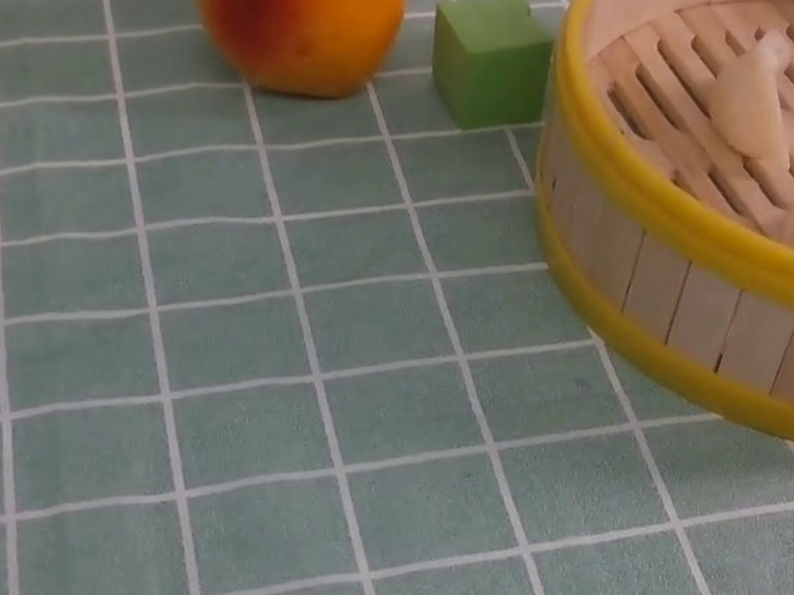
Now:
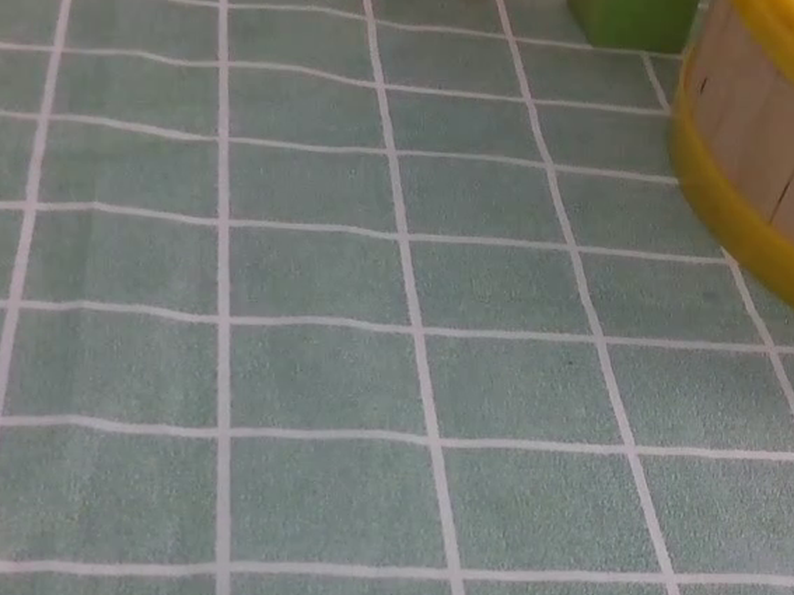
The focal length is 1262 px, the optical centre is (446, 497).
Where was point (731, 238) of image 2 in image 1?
[594, 321]
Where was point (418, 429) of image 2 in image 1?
[350, 567]
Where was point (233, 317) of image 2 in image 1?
[187, 490]
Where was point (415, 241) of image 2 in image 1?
[328, 380]
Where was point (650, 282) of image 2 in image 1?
[529, 377]
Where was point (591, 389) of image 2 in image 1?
[489, 498]
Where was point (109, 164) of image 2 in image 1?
[62, 358]
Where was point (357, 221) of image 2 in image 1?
[277, 370]
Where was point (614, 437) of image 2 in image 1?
[510, 541]
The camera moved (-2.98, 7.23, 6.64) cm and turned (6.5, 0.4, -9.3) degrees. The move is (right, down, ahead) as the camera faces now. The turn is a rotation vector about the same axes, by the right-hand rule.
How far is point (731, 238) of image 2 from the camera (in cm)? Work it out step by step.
Same point in image 1: (594, 321)
Lens distortion: small
Without the rotation = (594, 321) rotated by (-6.5, -0.4, 9.3) degrees = (599, 490)
Disparity in y = 490 - 238 = 252 px
Pixels from centre = 490 - 497 = -7 px
Depth = (focal length * move down - pixels from centre * move ahead) / disparity = (1262 * 7.23 - (-7) * 6.64) / 252 = (9124.26 - (-46.48)) / 252 = 9170.74 / 252 = 36.4 cm
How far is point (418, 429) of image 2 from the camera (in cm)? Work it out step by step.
Same point in image 1: (350, 567)
Lens distortion: small
Without the rotation = (350, 567) rotated by (-6.5, -0.4, 9.3) degrees = (318, 694)
Disparity in y = 694 - 429 = 265 px
Pixels from centre = 694 - 497 = 197 px
Depth = (focal length * move down - pixels from centre * move ahead) / disparity = (1262 * 7.23 - 197 * 6.64) / 265 = (9124.26 - 1308.08) / 265 = 7816.18 / 265 = 29.5 cm
